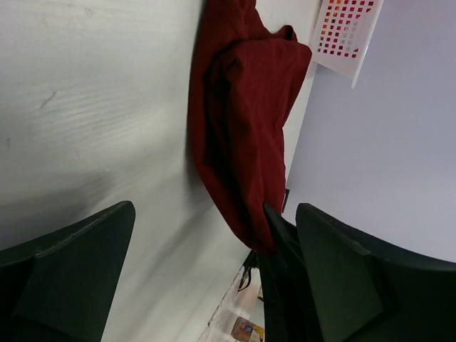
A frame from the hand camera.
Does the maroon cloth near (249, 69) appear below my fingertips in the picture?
No.

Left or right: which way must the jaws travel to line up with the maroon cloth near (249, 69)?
Right, as far as I can tell.

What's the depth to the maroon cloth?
The maroon cloth sits about 22.6 cm away.

